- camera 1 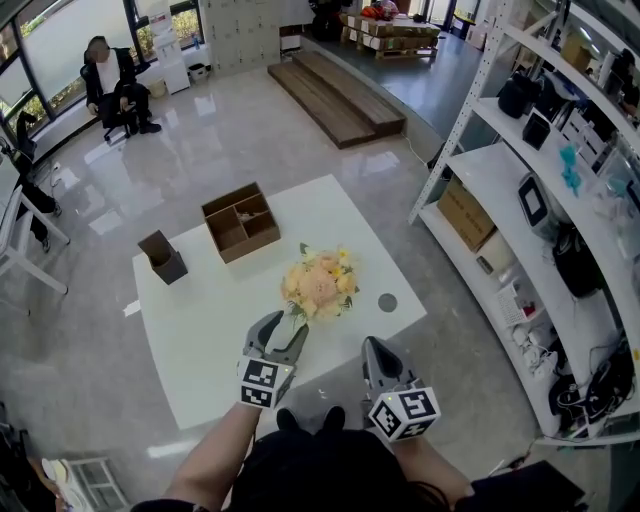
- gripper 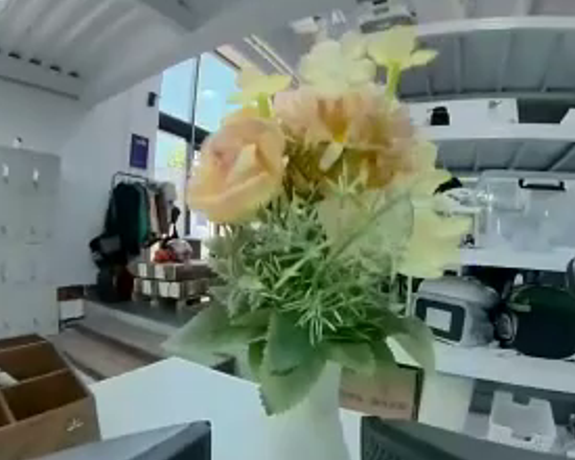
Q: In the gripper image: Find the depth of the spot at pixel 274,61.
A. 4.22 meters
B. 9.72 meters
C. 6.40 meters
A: C
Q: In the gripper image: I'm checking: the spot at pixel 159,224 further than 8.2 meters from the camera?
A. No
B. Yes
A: A
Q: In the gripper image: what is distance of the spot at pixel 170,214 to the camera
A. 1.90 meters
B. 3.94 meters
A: B
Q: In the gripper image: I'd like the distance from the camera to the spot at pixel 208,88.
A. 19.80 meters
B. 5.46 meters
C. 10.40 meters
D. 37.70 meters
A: B
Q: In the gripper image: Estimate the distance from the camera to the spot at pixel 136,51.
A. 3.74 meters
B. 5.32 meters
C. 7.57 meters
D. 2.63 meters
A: D
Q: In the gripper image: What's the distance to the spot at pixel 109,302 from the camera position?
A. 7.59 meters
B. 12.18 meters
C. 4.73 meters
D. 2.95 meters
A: D
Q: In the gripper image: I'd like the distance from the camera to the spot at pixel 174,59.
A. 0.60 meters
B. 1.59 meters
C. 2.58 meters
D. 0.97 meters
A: C
